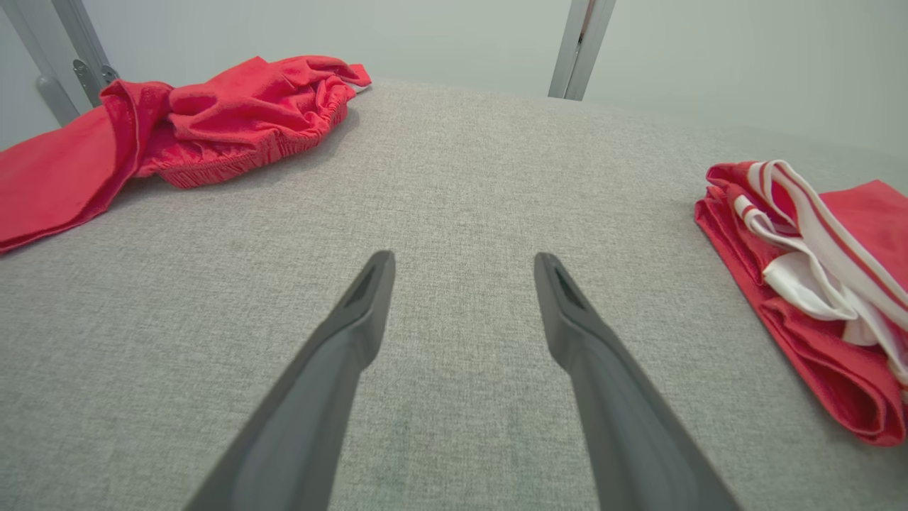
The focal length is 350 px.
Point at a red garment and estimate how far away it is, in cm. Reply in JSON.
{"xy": [194, 133], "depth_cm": 20.9}
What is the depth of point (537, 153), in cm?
29.9
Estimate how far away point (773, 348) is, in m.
0.18
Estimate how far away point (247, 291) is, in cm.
18.2
